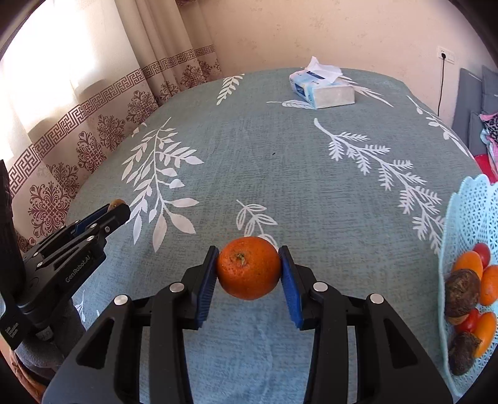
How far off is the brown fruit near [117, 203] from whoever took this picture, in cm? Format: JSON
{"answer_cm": 16.6}

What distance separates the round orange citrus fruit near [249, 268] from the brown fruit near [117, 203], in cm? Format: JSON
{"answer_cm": 15.6}

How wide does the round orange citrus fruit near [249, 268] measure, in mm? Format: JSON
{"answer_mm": 37}

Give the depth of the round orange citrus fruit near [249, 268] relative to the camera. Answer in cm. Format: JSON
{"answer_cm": 9.7}

